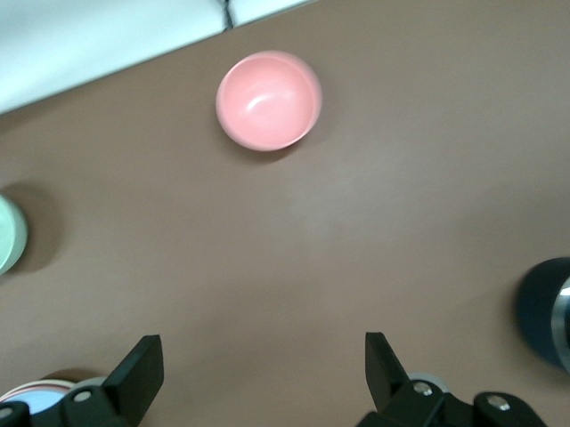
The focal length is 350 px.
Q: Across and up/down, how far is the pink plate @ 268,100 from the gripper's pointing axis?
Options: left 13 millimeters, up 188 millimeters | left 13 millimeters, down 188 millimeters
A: left 13 millimeters, up 188 millimeters
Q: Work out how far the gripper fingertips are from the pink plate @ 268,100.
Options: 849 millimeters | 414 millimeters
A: 414 millimeters
